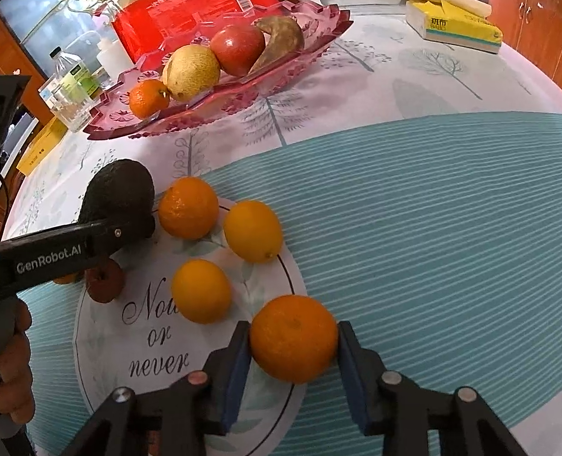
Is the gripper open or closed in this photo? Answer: The gripper is closed around a round orange fruit.
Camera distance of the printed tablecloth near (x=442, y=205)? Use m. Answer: 0.141
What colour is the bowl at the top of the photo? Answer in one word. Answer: Red
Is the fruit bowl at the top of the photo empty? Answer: No, it holds fruit.
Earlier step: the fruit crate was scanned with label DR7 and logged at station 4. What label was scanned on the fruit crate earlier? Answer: Label DR7
